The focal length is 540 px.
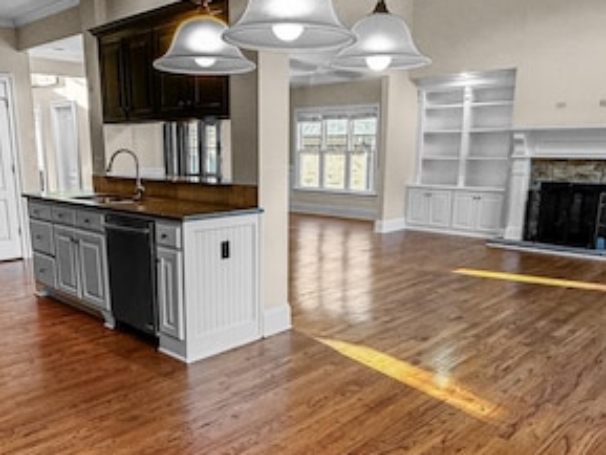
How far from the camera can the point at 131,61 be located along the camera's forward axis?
14.6 feet

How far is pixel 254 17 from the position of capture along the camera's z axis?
1.69 meters

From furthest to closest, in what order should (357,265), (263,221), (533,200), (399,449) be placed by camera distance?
(533,200) → (357,265) → (263,221) → (399,449)

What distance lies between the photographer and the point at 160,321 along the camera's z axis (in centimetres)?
342

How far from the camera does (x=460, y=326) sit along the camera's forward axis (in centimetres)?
419

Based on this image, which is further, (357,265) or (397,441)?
(357,265)

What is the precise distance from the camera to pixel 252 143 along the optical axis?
3635mm

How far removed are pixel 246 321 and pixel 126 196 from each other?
1.83m

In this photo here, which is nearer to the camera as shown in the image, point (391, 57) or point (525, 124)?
point (391, 57)

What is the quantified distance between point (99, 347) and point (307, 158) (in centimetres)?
770

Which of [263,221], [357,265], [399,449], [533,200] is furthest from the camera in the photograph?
[533,200]

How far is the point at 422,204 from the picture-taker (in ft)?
29.8

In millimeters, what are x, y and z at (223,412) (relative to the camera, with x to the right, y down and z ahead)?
(-427, 971, 2711)

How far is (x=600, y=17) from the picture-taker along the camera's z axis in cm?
730

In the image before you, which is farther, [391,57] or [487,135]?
[487,135]

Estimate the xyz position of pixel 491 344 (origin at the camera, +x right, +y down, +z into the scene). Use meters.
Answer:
(1.29, 0.84, 3.80)

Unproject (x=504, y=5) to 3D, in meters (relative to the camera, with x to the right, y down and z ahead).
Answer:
(2.73, -3.02, 8.00)

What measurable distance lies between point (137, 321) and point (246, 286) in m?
0.80

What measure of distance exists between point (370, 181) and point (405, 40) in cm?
756

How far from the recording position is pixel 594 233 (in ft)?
24.5

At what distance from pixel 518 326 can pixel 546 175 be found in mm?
4245

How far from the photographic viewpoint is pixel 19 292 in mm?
4886

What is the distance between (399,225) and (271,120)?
5.85 metres
